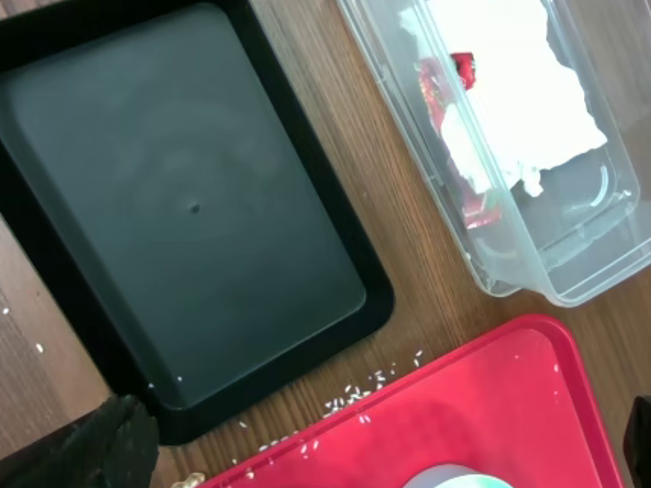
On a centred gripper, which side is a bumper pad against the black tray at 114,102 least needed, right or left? right
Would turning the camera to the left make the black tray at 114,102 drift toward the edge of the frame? no
